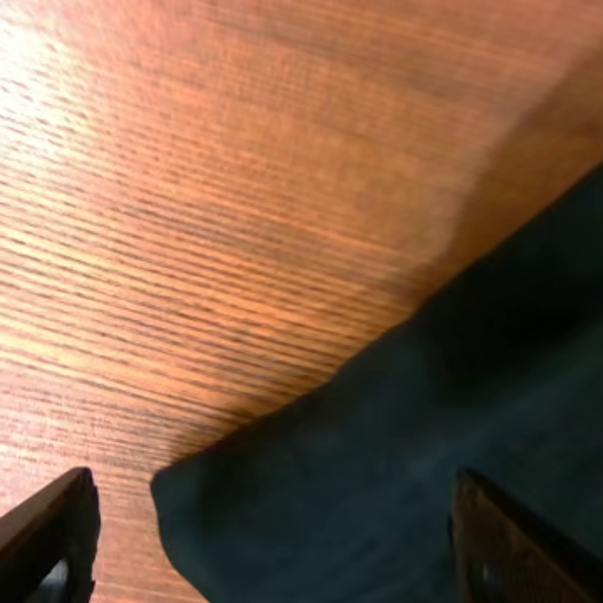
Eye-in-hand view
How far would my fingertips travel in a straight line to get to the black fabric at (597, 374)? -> 113 mm.
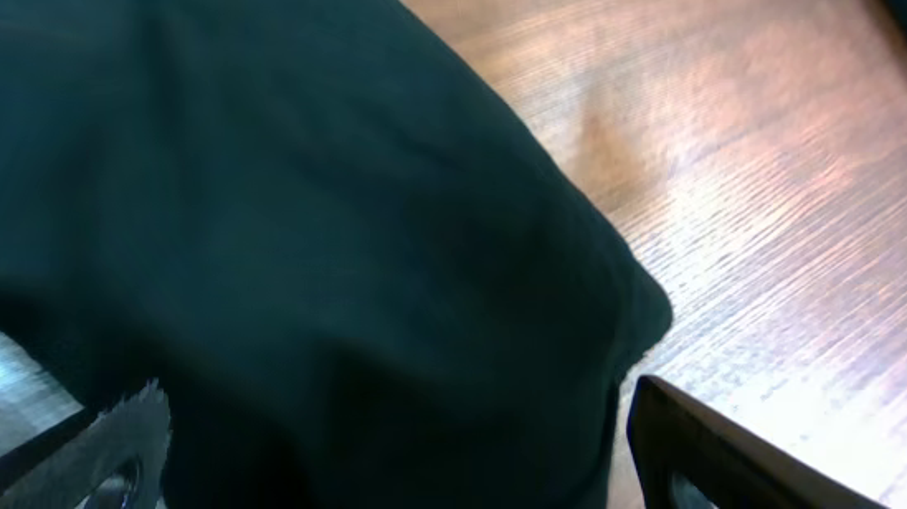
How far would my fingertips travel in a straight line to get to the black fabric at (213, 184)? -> 133 mm.
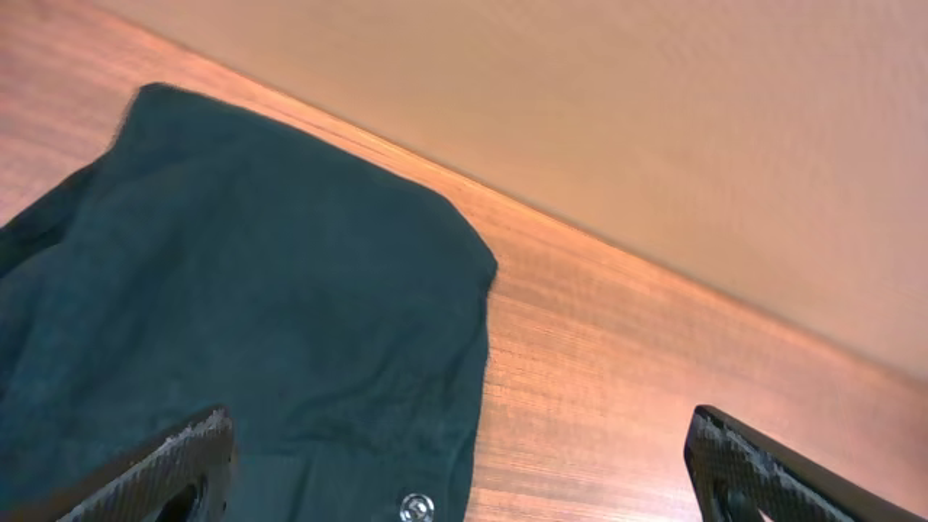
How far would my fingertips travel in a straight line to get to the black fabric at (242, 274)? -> 195 mm.
